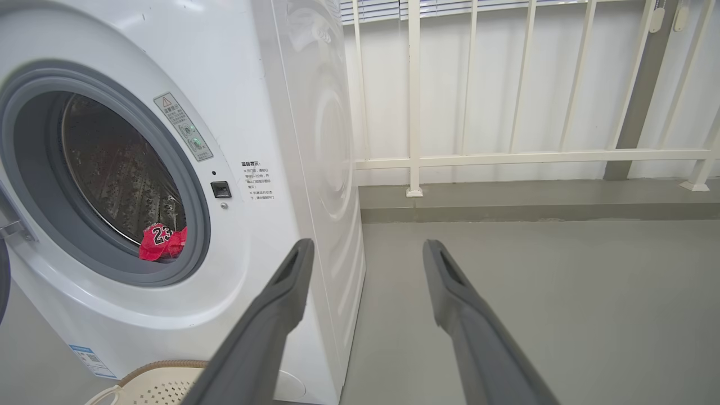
Relative to the camera, the white railing located at [506, 158] sits at a depth of 1.226 metres.
Looking through the camera, the spot at [175, 141] is about 0.346 metres away.
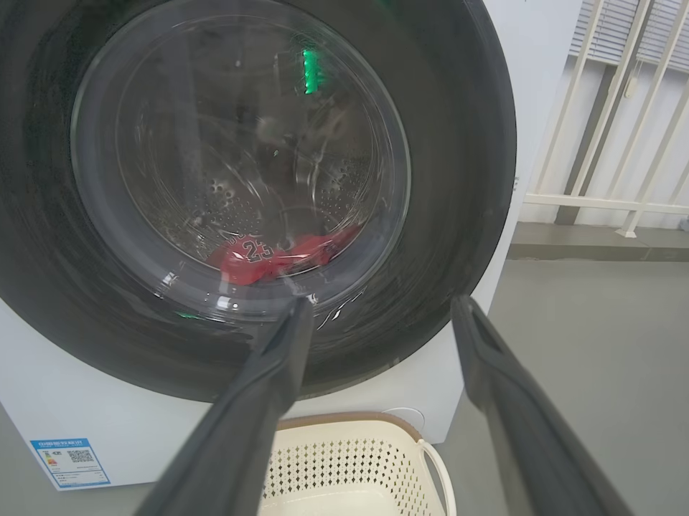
Relative to the camera, the red clothes located at [267, 258] sits at a depth of 0.492 metres.
Looking through the camera, the spot at [639, 320] is about 1.063 metres away.
